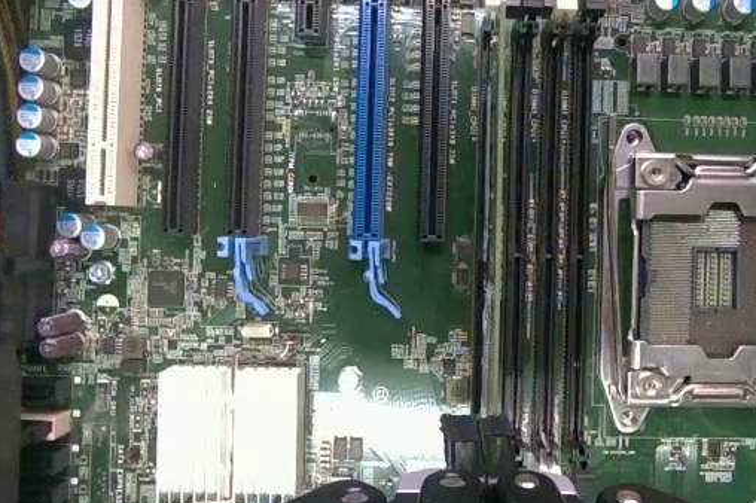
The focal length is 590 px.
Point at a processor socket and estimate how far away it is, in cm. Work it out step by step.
Location: (719, 326)
Edge pixels: (721, 405), (725, 156)
Size in pixels = √((725 - 721)² + (405 - 156)²) = 249 px
True size ≈ 8.2 cm
Depth = focal length · true size / size in pixels = 590 · 8.2 / 249 = 19.4 cm
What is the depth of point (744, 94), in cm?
19.8
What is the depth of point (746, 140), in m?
0.198
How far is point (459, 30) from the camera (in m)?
0.196
